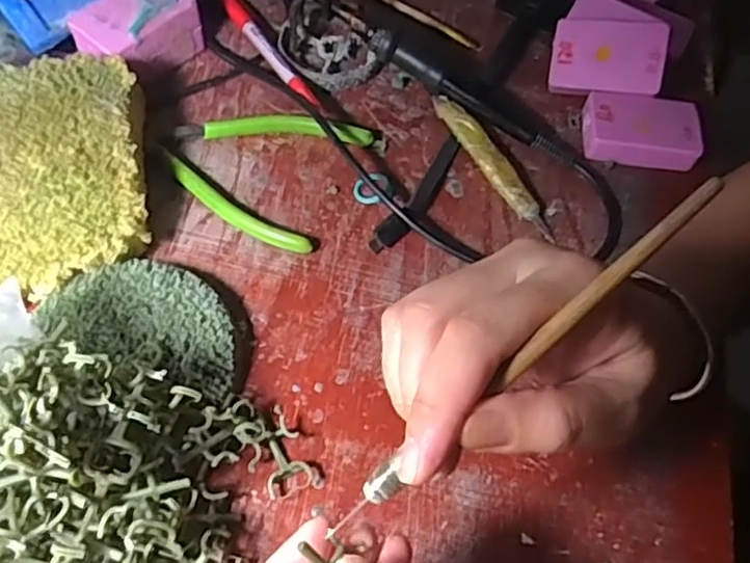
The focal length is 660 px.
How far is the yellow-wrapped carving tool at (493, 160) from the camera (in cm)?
40.7
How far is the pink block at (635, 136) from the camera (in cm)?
42.3
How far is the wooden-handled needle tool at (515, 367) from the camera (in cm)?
20.2
